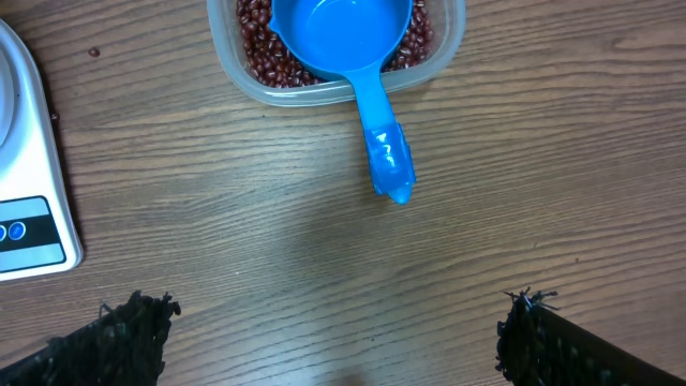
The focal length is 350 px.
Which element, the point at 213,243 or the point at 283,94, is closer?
the point at 283,94

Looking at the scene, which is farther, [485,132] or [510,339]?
[485,132]

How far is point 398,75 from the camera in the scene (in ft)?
0.72

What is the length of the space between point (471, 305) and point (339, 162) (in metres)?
0.17

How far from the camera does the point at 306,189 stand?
11.58 inches

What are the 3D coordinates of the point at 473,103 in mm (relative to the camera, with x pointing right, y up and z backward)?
(114, 76, -297)

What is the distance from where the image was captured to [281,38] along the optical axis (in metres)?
0.22

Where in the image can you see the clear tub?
(445,59)

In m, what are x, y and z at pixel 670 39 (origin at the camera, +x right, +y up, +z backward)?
(0.290, 0.134, -0.304)

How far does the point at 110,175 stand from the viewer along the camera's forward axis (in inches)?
11.14

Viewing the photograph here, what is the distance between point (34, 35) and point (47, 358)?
1.051ft

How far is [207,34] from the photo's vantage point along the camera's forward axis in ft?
0.92

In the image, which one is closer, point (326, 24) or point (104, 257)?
point (326, 24)

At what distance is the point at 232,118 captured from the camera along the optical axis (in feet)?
0.94

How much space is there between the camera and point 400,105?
0.963 ft

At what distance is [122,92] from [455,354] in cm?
36.3

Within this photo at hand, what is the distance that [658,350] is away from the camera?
327 millimetres

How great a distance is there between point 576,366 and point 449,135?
0.25 m
